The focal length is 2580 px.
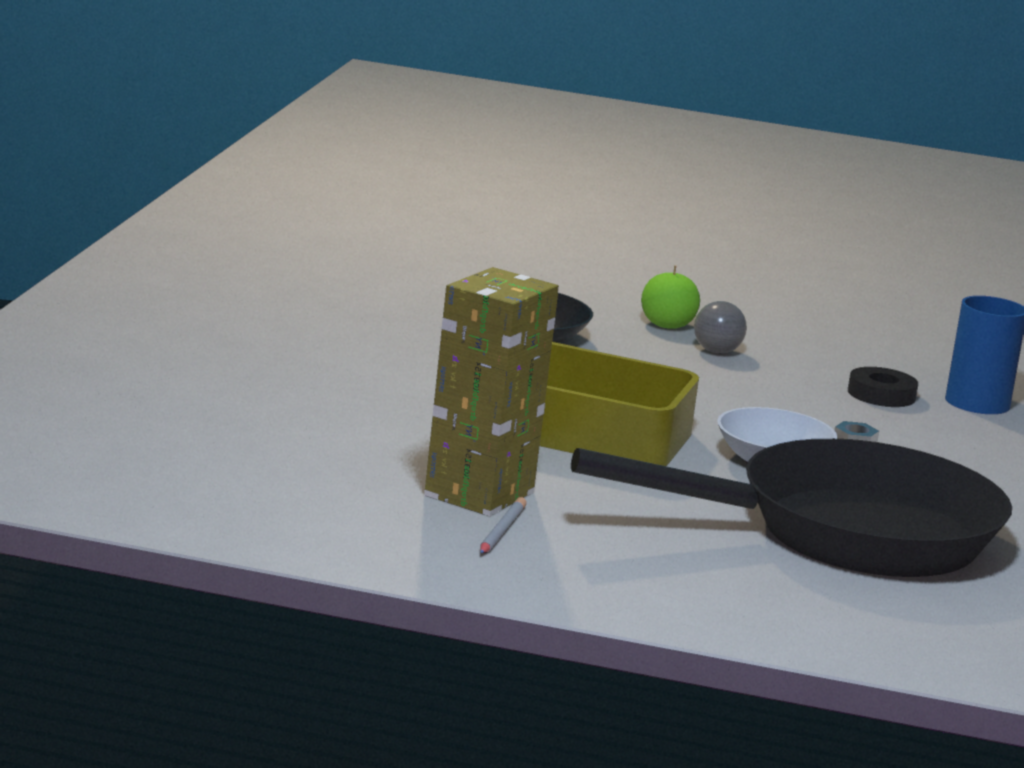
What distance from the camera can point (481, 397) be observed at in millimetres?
2242

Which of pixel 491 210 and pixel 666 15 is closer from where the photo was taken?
pixel 491 210

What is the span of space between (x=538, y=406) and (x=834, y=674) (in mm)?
405

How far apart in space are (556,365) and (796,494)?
302 millimetres

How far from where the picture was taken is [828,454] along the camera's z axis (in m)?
2.417

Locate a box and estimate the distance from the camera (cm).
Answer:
[490, 390], 223.6 cm

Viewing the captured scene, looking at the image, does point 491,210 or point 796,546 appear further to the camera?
point 491,210

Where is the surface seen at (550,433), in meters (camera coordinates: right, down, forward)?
(0.036, 0.047, 2.440)

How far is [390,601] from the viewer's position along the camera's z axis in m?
2.092

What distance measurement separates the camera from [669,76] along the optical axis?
4807 millimetres

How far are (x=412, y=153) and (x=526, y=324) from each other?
1.240 m

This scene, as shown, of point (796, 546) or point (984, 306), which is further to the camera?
point (984, 306)

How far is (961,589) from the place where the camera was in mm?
2229

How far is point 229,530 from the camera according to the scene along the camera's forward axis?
7.144 feet

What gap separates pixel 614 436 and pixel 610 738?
114.0cm

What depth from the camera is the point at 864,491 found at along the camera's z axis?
241.6 cm

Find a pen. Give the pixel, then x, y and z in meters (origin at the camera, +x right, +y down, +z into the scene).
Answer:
[503,525], at (-0.007, 0.122, 2.229)

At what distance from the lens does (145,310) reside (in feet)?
8.860

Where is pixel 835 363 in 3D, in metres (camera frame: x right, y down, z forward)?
(0.349, -0.022, 2.784)
